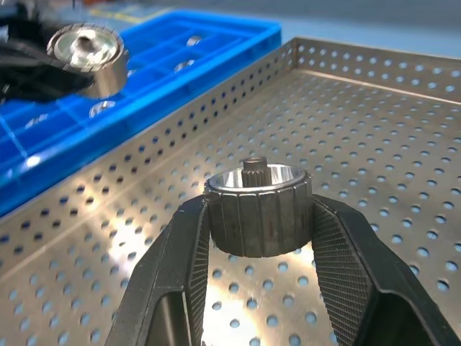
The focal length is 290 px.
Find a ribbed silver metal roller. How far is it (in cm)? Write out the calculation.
Position in the image: (260, 219)
Edges: (209, 210), (312, 204)
Size in the image = √((312 - 209)² + (210 - 204)²) = 103 px
True size ≈ 3.2 cm
Depth = focal length × true size / size in the image = 290 × 3.2 / 103 = 9.0 cm
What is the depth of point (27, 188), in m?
0.23
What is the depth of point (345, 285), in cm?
6.8
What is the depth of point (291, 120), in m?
0.32
